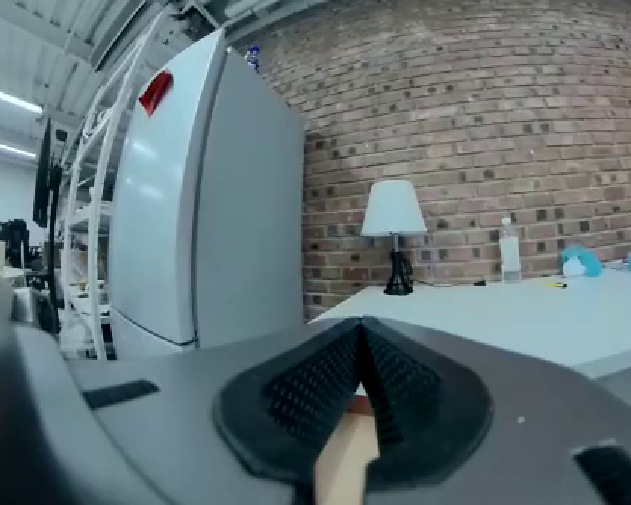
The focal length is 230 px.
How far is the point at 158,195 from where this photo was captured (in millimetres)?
516

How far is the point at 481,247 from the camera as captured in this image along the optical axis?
66.7 centimetres

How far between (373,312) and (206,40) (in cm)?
87.9

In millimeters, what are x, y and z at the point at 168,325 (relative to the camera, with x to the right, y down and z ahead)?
(-327, 169, 490)

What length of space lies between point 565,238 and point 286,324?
1.053m

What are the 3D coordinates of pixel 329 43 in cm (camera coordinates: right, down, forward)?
(2.0, -112.8, 94.0)

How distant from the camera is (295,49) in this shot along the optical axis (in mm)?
1048

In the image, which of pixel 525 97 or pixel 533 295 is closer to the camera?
pixel 533 295

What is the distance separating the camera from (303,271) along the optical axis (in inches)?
39.97

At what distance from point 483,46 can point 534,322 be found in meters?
1.119

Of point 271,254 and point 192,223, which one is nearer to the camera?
point 192,223

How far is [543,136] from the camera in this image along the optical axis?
510 millimetres

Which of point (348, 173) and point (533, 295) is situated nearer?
point (533, 295)

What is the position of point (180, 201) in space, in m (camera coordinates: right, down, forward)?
(-0.296, -0.099, 0.475)

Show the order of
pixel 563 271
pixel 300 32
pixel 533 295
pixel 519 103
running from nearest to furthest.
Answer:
pixel 533 295, pixel 563 271, pixel 519 103, pixel 300 32

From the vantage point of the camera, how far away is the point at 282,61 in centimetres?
109.5

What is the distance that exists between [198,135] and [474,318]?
727 mm

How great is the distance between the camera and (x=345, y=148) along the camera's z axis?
908 millimetres

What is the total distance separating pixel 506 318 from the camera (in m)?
0.346

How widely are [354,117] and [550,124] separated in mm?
825

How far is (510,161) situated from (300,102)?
1.013m

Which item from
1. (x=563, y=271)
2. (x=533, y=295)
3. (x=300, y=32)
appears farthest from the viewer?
(x=300, y=32)

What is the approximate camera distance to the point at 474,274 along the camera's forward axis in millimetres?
684
